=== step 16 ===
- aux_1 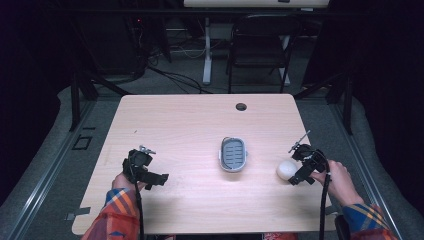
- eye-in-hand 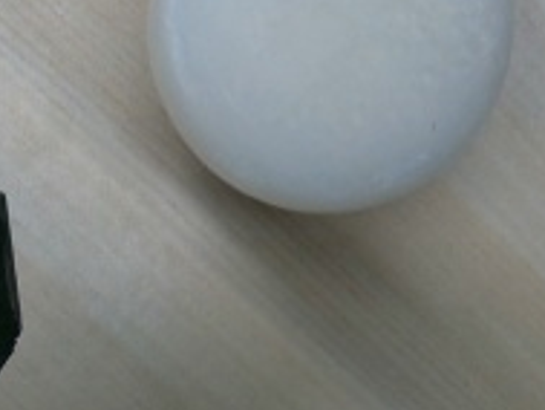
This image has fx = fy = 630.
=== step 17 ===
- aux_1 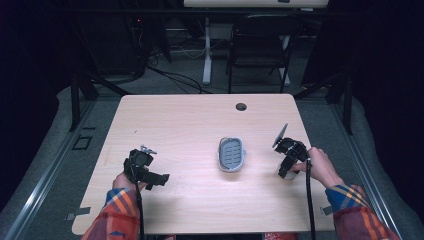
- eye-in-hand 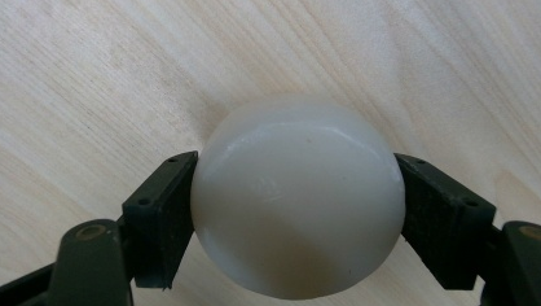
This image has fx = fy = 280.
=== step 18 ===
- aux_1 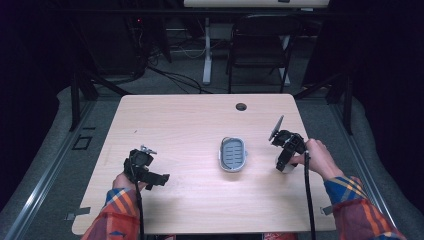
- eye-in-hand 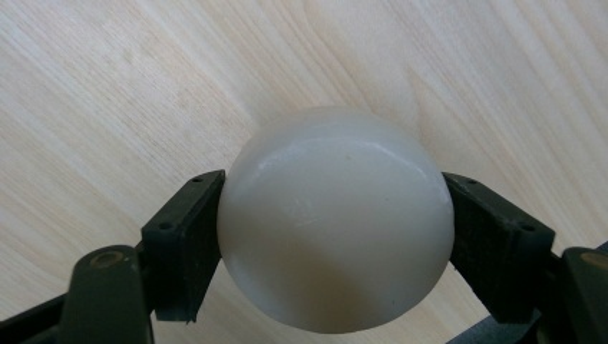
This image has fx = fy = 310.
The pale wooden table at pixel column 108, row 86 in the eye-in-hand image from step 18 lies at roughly 140 mm from the camera.
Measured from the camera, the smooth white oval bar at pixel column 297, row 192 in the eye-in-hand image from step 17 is 71 mm away.
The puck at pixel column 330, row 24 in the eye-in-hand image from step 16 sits 103 mm from the camera.
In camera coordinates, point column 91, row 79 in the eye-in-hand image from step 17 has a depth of 111 mm.
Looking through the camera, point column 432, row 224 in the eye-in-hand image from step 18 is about 74 mm away.
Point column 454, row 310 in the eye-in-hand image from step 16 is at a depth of 154 mm.
